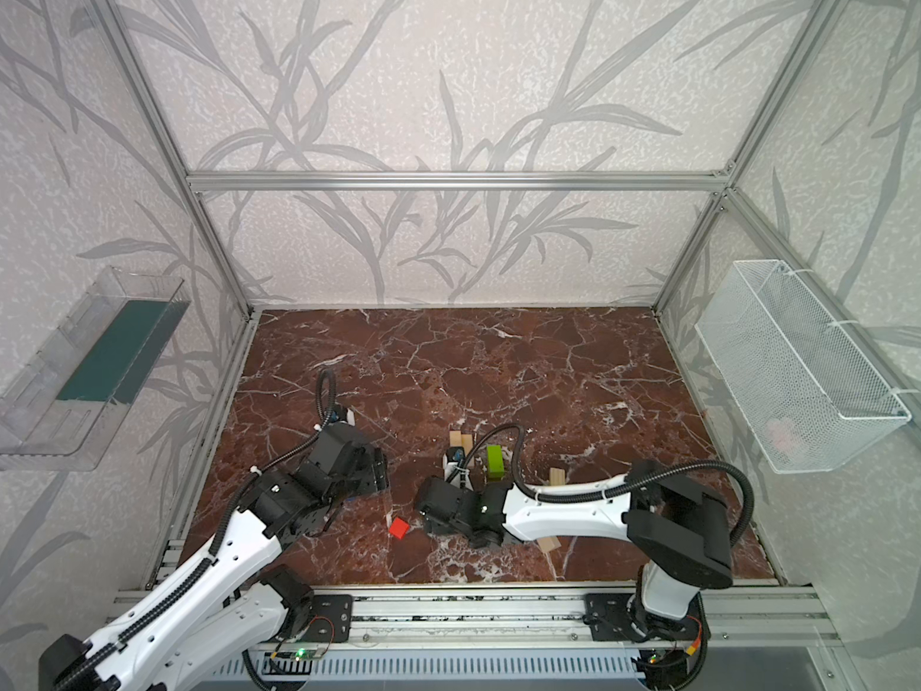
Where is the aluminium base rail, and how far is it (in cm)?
(474, 619), 76.6 cm
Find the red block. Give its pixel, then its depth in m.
(398, 527), 0.849 m
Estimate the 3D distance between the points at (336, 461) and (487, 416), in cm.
51.8
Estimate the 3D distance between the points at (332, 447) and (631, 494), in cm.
36.6
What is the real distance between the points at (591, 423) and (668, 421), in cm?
18.0
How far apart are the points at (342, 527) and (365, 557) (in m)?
0.075
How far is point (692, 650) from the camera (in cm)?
71.5
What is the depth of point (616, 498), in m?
0.488
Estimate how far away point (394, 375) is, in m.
1.093
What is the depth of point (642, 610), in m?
0.645
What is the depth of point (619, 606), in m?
0.756
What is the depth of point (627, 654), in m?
0.723
